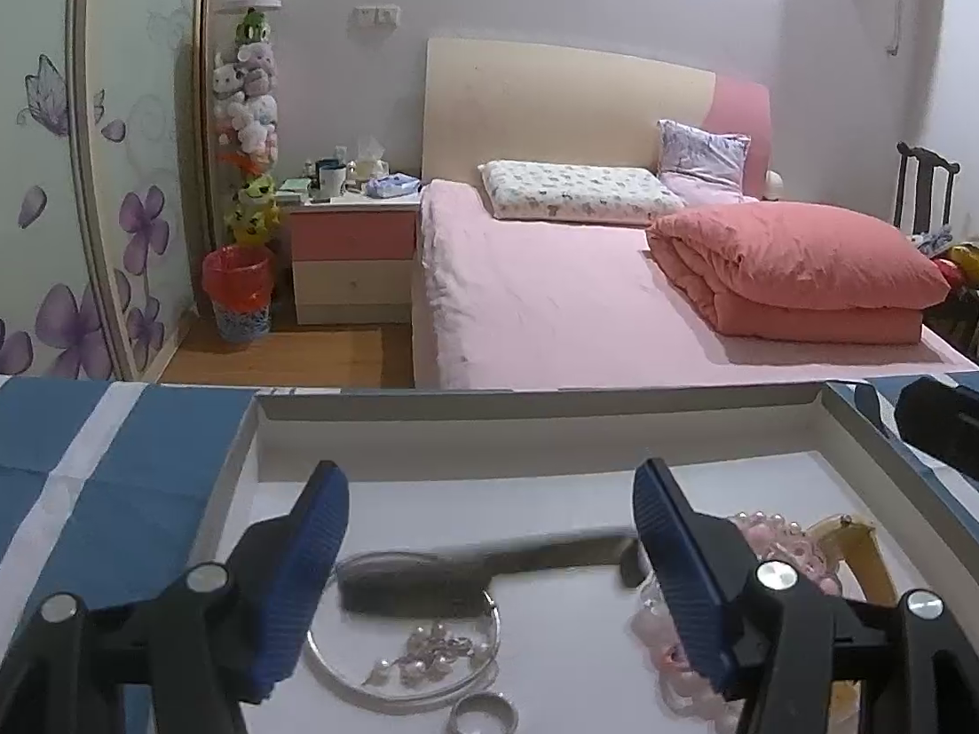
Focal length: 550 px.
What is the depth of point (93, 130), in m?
1.03
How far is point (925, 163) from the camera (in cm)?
182.2
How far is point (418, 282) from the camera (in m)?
1.60
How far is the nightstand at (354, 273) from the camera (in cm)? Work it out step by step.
Actual span ≈ 46.5 cm
Endpoints: (353, 192), (355, 323)
Span in the image = √((355 - 353)² + (323 - 192)²) = 131 px
Distance = focal length × actual span / span in the image = 550 × 46.5 / 131 = 195.2 cm
